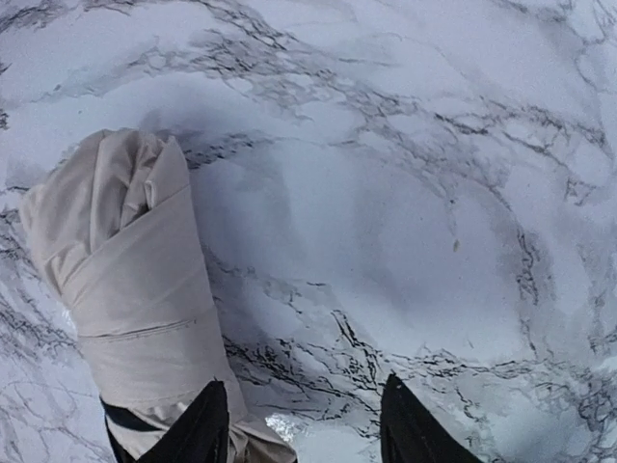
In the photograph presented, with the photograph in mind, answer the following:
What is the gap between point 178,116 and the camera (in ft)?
0.519

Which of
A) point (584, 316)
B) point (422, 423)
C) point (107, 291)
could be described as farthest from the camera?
point (584, 316)

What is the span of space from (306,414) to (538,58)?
242 millimetres

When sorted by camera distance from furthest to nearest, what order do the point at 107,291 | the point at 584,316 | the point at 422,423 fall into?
1. the point at 584,316
2. the point at 107,291
3. the point at 422,423

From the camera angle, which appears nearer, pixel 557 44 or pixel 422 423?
pixel 422 423

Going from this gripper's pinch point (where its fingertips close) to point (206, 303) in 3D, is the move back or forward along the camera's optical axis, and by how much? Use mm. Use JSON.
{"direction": "forward", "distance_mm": 42}

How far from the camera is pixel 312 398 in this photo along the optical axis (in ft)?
0.503

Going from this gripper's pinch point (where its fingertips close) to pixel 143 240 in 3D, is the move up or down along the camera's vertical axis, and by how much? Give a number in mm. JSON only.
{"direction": "up", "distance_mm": 48}

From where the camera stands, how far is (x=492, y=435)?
14.7 centimetres

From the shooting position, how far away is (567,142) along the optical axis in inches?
5.71

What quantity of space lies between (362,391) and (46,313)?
0.194 metres

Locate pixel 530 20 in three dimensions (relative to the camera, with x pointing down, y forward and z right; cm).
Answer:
(-13.2, 14.6, 14.5)

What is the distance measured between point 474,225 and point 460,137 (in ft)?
0.145

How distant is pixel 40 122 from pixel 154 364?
17.6 centimetres

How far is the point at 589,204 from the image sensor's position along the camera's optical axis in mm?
144

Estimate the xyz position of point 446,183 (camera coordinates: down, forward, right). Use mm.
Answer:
(-22, 150, 71)

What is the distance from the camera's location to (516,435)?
0.145m

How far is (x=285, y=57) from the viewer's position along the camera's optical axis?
155mm

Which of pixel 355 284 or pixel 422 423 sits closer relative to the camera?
pixel 422 423

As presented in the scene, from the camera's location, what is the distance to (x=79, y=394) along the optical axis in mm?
162

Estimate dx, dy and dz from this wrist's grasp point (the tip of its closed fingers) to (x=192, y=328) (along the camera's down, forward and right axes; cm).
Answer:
(-1.2, 3.1, -4.5)

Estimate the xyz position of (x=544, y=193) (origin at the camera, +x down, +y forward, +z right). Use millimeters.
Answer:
(-20, 146, 132)

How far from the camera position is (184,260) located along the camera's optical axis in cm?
12.9

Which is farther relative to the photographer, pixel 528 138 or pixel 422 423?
pixel 528 138

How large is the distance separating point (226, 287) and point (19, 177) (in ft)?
0.541

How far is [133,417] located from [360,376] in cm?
10.6

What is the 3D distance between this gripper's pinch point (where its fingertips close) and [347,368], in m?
0.065
